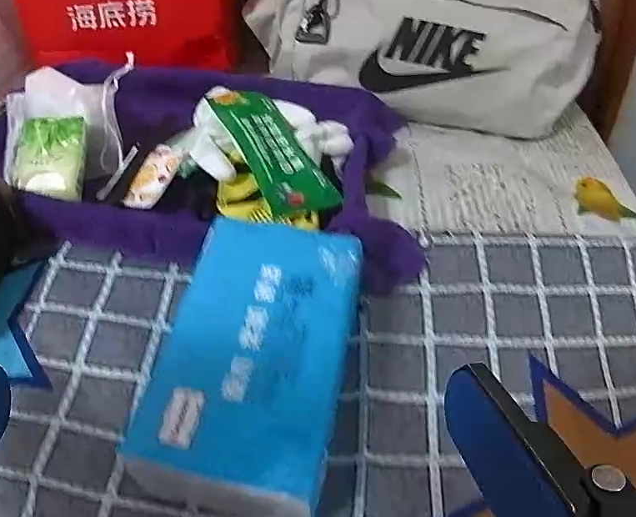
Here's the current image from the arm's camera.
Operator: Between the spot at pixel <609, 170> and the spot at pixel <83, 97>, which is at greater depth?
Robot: Farther: the spot at pixel <609, 170>
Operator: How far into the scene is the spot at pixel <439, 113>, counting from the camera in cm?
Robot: Its depth is about 46 centimeters.
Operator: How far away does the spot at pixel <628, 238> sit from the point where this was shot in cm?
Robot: The depth is 36 centimeters.
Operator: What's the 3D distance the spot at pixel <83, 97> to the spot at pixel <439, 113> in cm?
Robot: It comes to 32 centimeters.
